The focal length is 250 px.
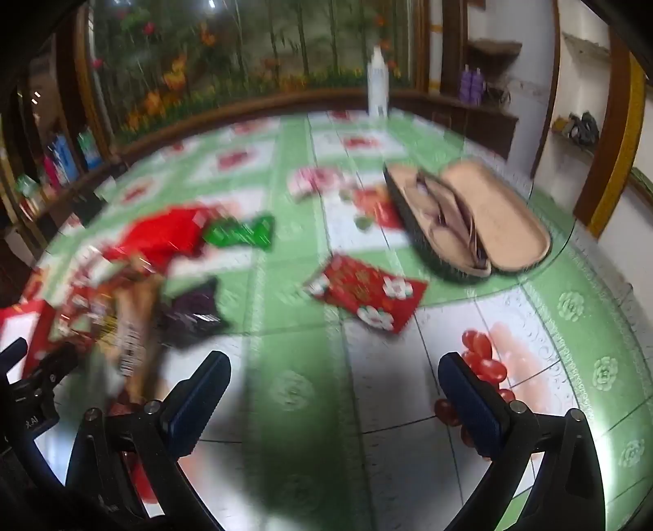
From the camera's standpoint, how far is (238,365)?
0.451ft

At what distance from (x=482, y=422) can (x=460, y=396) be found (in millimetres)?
19

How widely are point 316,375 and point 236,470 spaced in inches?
2.82

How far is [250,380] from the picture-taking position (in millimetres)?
131

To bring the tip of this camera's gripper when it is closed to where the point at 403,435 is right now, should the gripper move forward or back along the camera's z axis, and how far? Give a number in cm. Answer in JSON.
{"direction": "back", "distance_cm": 2.2}

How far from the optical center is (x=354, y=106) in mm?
1022

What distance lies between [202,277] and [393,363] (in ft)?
0.519

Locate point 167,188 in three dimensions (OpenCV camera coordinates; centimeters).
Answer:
(-27.0, -15.2, 32.5)

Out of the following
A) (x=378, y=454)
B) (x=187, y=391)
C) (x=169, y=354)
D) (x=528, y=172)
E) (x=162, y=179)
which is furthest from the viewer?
(x=528, y=172)

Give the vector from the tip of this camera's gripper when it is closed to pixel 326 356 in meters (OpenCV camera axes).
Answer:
(-0.005, 0.007, 0.010)

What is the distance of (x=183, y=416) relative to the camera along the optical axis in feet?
0.199

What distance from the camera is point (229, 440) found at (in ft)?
0.351

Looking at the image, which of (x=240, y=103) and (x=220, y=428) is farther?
(x=240, y=103)

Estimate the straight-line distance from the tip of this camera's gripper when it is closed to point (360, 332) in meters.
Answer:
0.025

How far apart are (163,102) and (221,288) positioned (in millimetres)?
1367

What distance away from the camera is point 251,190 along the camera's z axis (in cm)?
27.6

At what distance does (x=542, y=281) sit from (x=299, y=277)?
202mm

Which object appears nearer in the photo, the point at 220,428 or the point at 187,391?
the point at 187,391

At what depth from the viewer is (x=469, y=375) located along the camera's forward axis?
8.2 centimetres

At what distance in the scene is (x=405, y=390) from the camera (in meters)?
0.123

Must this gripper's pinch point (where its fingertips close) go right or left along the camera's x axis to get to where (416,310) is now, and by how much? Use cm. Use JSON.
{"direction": "right", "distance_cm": 5.3}

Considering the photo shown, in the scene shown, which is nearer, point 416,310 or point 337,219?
point 416,310

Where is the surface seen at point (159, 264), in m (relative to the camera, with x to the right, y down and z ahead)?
(-0.152, -0.014, 0.181)

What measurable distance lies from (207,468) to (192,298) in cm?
11.0

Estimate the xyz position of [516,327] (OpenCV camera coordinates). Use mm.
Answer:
(127, 32, 138)

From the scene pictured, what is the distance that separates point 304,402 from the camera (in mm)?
122

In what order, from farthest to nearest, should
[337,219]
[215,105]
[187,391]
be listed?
[215,105]
[337,219]
[187,391]
